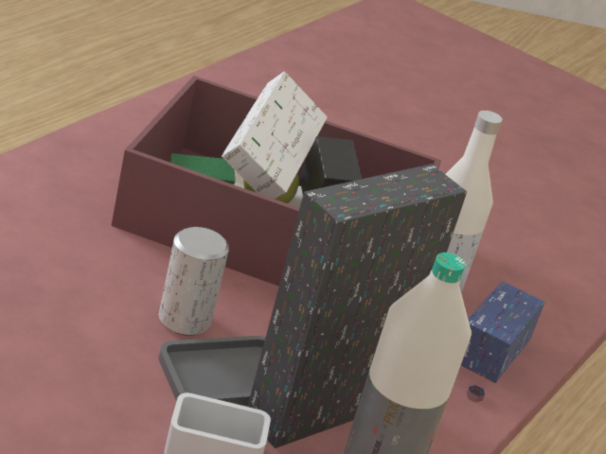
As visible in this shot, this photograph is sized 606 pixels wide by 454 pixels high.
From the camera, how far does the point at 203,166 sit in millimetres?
1865

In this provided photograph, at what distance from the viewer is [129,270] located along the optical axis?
1779 mm

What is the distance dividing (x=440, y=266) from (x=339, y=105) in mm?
968

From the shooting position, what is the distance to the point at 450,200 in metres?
1.49

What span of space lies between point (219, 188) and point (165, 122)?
0.602ft

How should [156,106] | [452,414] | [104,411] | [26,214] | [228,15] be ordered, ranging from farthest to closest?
[228,15] > [156,106] > [26,214] > [452,414] > [104,411]

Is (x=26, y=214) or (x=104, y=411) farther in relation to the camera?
(x=26, y=214)

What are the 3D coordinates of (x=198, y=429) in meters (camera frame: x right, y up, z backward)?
(-0.117, -0.227, -1.548)

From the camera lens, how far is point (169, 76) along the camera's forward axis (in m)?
4.00

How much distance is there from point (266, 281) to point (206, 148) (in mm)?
310

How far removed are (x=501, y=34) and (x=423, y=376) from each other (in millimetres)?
3563

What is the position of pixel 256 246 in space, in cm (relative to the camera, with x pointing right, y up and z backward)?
(-6.1, -2.5, -180.4)

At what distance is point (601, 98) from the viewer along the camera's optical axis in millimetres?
2562

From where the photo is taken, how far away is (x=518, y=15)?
16.411 ft

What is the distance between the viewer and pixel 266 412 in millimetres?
1554

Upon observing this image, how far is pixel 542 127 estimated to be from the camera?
7.888 feet

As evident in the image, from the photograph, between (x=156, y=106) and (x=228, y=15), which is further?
(x=228, y=15)
